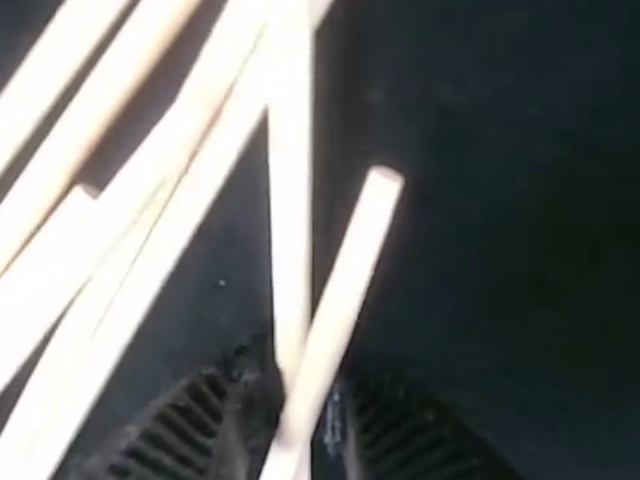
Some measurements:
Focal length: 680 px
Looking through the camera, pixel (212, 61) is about 3.9 inches away.
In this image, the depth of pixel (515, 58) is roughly 3.8 inches.
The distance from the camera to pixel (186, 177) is 4.2 inches.
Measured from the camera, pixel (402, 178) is 4.1 inches away.
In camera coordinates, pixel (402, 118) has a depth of 4.0 inches.
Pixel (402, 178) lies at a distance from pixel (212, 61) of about 1.3 inches.
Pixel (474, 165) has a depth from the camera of 4.1 inches.
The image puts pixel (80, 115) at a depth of 4.1 inches.
